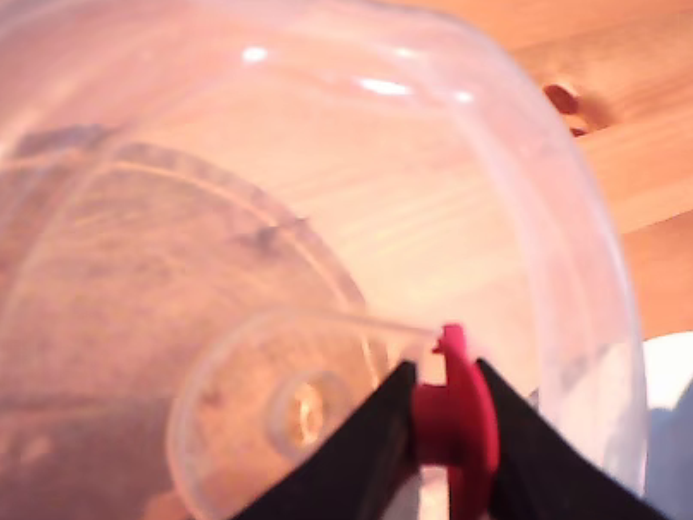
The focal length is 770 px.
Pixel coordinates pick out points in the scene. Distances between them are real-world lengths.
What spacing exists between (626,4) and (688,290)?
14.2cm

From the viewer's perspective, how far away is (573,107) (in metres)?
0.332

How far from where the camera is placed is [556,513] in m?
0.083

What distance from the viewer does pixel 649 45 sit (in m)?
0.353

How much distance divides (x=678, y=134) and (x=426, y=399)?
276 mm

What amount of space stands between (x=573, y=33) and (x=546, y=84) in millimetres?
34

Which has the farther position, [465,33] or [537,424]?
[465,33]

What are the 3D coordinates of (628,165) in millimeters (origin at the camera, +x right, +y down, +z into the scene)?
(124, -41, 330)

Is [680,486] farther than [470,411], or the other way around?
[680,486]

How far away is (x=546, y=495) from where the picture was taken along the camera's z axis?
0.087 metres

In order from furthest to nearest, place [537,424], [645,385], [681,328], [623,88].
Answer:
[623,88] → [681,328] → [645,385] → [537,424]

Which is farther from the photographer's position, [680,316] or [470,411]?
[680,316]

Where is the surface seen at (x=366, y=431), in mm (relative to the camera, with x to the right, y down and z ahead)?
(3, 23, 105)

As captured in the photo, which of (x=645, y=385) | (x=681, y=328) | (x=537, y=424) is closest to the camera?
(x=537, y=424)

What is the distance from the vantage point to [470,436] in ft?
0.354

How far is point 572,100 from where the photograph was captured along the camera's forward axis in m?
0.334

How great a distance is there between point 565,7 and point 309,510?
1.036 ft

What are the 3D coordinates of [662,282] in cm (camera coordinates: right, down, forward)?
(13.3, 1.0, 31.7)

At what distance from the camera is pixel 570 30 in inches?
13.56

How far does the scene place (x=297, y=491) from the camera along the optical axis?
0.091 meters

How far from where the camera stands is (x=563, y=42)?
1.119 feet

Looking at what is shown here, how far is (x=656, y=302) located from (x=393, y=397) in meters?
0.231
